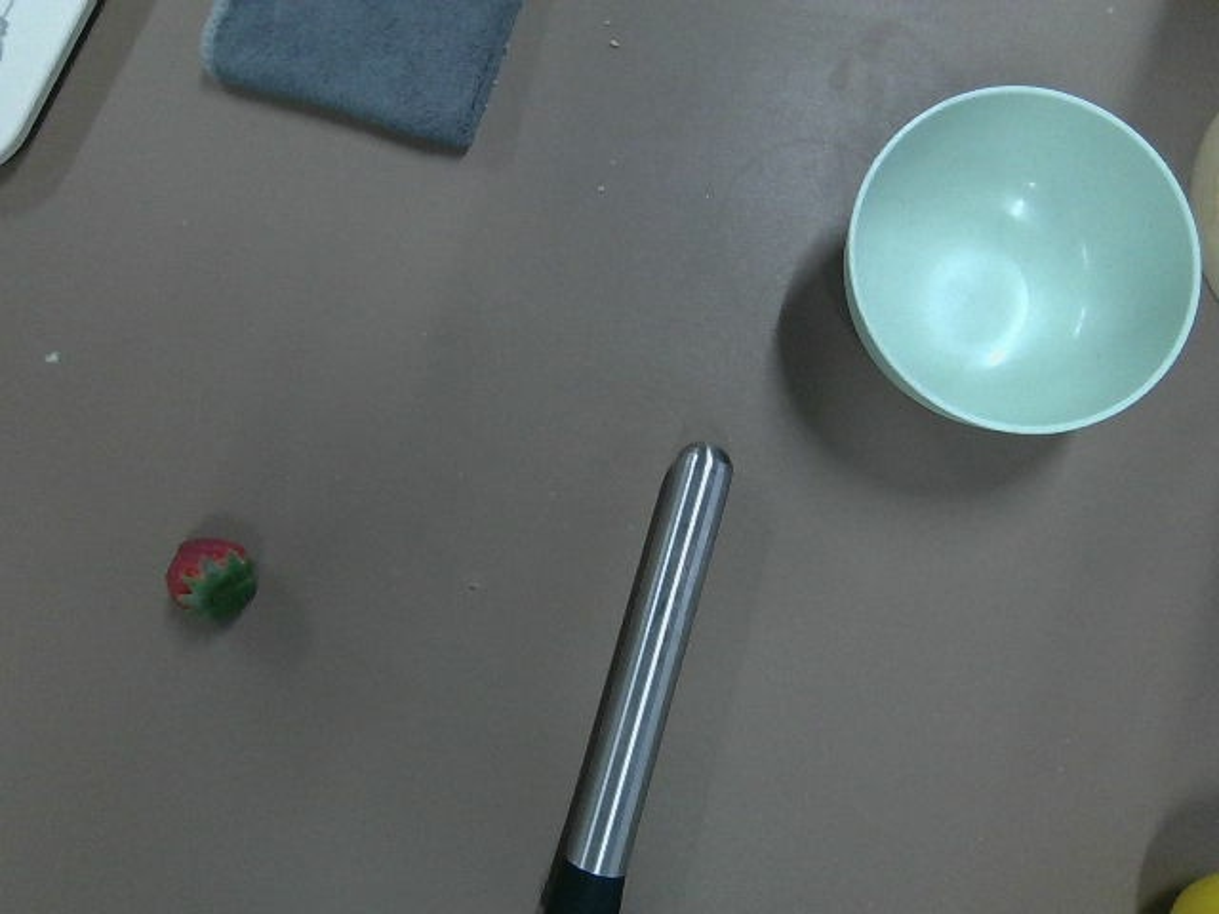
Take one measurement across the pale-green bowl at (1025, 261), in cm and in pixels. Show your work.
True size ≈ 13.3 cm
Edge pixels: (1022, 86), (1022, 431)
Size in pixels = 431 - 86 = 345 px
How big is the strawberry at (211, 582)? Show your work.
True size ≈ 3.0 cm
Edge pixels: (211, 539), (211, 617)
Size in pixels = 617 - 539 = 78 px
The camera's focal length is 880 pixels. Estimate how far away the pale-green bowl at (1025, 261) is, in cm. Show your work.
Distance from the camera = focal length · true size / size in pixels = 880 · 13.3 / 345 = 33.9 cm
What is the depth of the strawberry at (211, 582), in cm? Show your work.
Distance from the camera = focal length · true size / size in pixels = 880 · 3.0 / 78 = 33.8 cm
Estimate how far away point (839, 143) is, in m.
0.391
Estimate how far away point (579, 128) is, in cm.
38.9
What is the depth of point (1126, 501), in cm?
37.6
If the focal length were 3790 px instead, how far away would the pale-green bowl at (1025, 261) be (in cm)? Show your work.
Distance from the camera = focal length · true size / size in pixels = 3790 · 13.3 / 345 = 146.1 cm
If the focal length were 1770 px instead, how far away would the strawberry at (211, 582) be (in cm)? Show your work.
Distance from the camera = focal length · true size / size in pixels = 1770 · 3.0 / 78 = 68.1 cm
